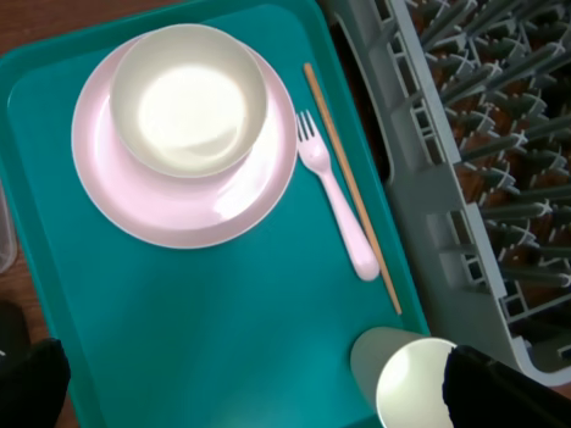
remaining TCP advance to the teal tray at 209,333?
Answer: 19.4 cm
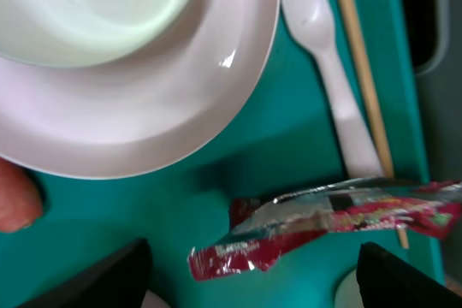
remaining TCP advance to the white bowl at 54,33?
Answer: 8.5 cm
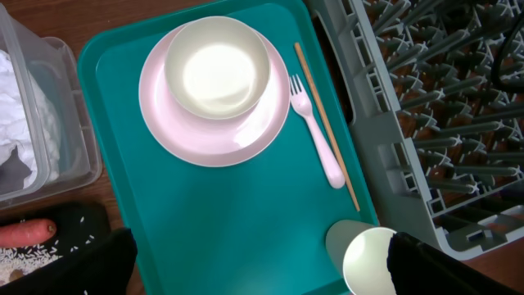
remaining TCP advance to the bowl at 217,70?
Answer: 28.2 cm
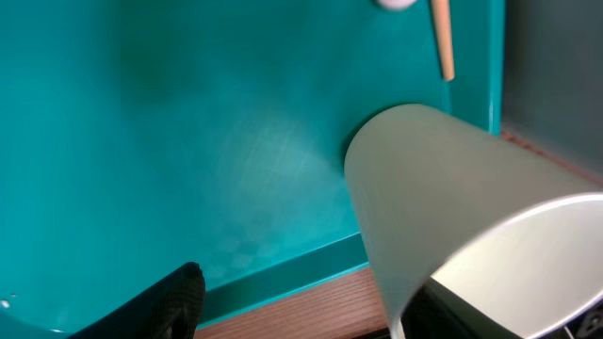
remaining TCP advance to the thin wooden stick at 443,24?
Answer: 6.3 cm
